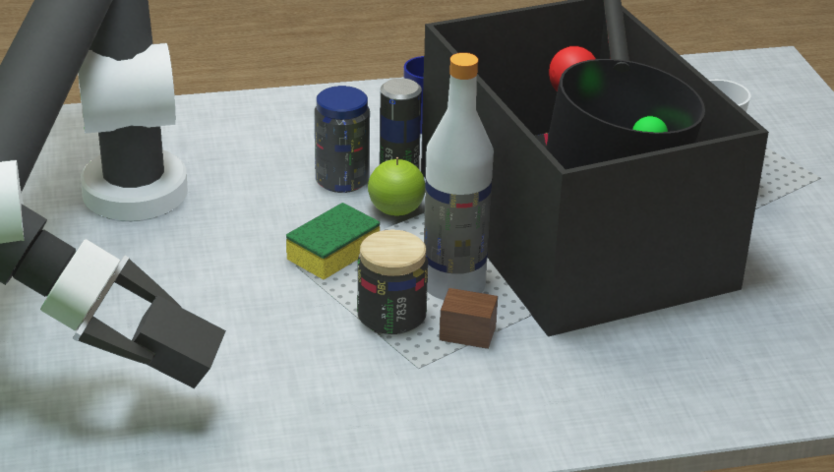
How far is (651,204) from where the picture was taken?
68.58 inches

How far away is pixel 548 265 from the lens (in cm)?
175.0

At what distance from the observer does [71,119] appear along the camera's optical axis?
217.5 centimetres

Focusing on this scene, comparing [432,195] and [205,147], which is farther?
[205,147]

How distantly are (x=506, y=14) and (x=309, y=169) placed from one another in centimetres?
33.6

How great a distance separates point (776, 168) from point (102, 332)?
0.98 m

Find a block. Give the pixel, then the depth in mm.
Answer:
(179, 341), 1597 mm

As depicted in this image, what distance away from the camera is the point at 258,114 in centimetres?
219.8

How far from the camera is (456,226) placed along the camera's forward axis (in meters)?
1.78

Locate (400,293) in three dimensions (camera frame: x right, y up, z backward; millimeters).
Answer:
(-18, -64, -1748)

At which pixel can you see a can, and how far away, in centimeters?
(400, 121), 199.6 centimeters

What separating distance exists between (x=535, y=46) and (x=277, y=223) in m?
0.41

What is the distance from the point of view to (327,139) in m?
1.99

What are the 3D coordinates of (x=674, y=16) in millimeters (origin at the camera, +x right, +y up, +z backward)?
(730, 624, -4428)

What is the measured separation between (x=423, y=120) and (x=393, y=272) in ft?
1.16

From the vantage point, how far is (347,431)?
5.410ft

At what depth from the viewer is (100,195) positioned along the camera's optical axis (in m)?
1.95

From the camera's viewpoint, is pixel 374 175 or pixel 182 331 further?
pixel 374 175

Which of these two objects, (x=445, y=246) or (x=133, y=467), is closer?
(x=133, y=467)
